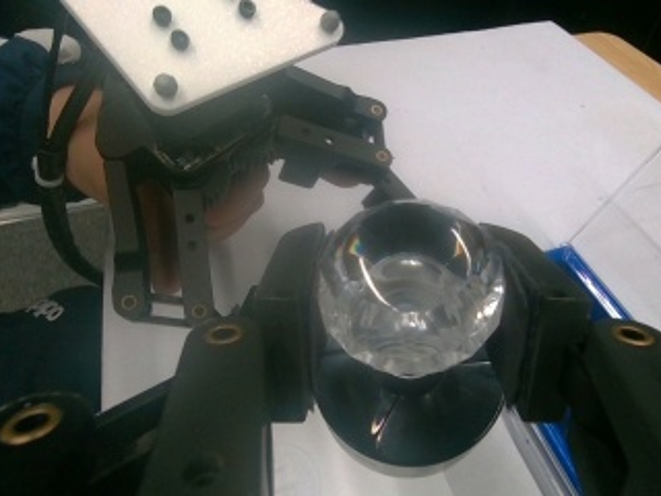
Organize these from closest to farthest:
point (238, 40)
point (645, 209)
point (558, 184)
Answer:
point (238, 40)
point (645, 209)
point (558, 184)

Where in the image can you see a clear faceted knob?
[407,284]

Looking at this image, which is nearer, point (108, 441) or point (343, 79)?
point (108, 441)

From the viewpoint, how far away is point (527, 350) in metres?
0.077

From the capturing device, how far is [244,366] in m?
0.065

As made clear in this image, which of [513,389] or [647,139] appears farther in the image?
[647,139]

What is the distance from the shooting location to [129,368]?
240 mm

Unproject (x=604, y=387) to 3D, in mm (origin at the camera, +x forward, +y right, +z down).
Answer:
(61, 39, 20)

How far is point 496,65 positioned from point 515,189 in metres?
0.190

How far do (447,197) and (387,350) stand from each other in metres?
0.259

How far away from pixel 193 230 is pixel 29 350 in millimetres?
192

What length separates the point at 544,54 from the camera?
465 millimetres

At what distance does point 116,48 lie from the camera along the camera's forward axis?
125mm

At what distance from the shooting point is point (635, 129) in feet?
1.249

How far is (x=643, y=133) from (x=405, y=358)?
0.418 meters

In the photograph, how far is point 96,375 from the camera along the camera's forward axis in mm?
272

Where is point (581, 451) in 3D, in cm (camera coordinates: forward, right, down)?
(6.7, 3.9, 3.2)

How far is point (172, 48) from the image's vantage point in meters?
0.129
